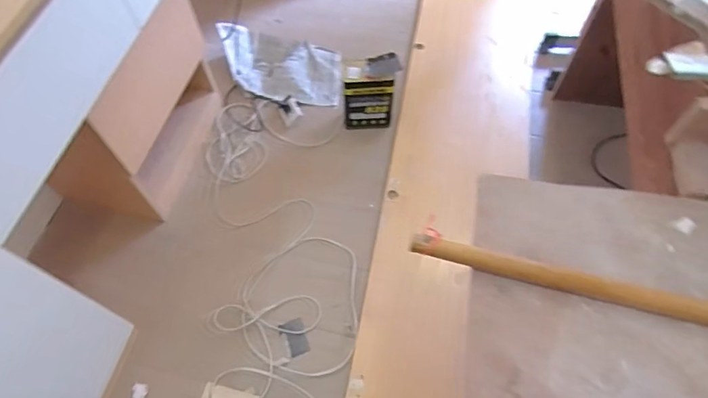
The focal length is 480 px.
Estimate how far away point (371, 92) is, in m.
1.59
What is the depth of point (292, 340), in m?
1.35
